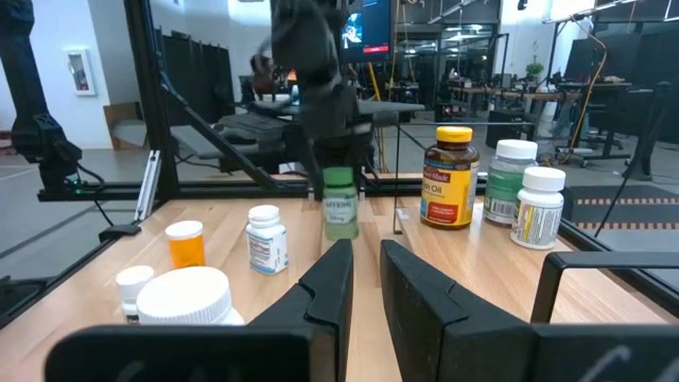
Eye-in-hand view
Which direction word would guide someone correctly about where the orange vial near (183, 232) is relative to the green-capped bottle near (341, 201), right or left?
=> Left
If sunlight bounced off a mirror at the green-capped bottle near (341, 201) and landed on the orange vial, which way in the frame would the reflected light travel, right or left?
=> Left
